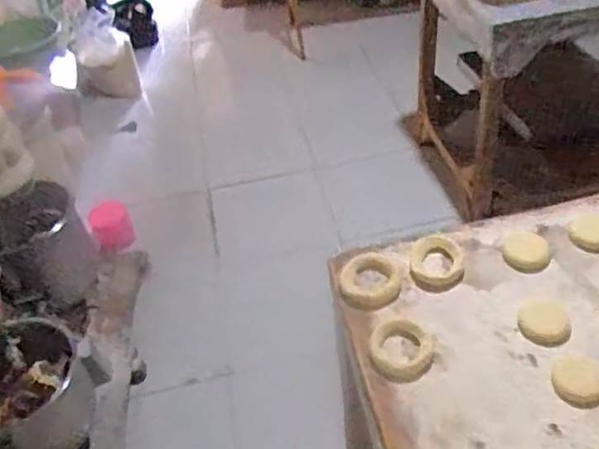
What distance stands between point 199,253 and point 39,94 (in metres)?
0.838

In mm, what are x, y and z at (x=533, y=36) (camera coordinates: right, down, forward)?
(564, -456, 1462)

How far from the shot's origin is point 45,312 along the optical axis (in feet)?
5.087

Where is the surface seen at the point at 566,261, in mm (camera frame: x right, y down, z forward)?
(279, 39, 630)

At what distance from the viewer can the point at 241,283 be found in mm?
2027

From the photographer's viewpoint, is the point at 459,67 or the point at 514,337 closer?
the point at 514,337

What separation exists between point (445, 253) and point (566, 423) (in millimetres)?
212

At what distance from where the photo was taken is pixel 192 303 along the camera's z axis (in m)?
1.976

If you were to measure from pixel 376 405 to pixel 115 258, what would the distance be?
1578 millimetres

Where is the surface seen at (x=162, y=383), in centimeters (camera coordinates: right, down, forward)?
(-39.4, 45.9, 182.0)

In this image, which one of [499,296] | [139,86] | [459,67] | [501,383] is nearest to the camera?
[501,383]

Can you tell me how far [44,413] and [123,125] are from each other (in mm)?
1609

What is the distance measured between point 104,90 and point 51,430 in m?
1.661

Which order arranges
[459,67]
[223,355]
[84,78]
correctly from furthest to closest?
[84,78] → [459,67] → [223,355]

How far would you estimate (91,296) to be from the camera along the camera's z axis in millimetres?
1824

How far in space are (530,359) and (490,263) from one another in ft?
0.393

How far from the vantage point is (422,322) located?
0.597 meters

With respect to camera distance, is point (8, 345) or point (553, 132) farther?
point (553, 132)

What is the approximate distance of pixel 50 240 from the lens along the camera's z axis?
4.944ft

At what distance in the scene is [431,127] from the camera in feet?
7.362

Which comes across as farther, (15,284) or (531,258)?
(15,284)

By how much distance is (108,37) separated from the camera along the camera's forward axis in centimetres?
259.0

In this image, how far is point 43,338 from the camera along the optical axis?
56.67 inches
